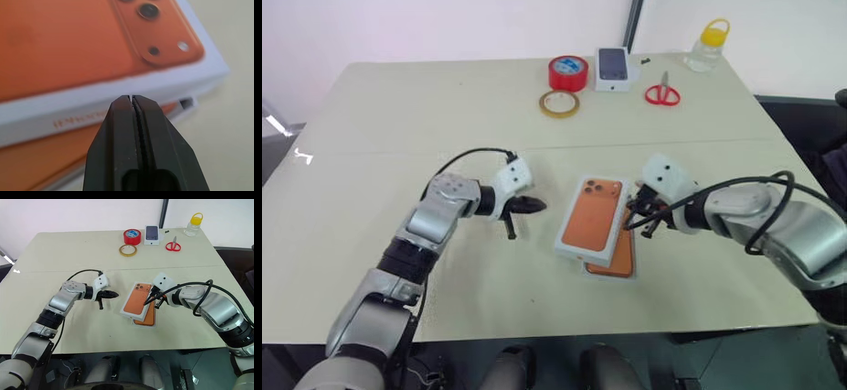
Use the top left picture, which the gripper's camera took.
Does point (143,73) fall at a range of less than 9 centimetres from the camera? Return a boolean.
false
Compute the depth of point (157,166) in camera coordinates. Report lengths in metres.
0.059 metres
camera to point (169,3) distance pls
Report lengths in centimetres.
15.4 centimetres
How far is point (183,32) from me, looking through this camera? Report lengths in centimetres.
14.6 centimetres
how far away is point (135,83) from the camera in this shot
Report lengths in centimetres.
12.2 centimetres
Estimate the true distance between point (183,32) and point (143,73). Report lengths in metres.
0.045 metres
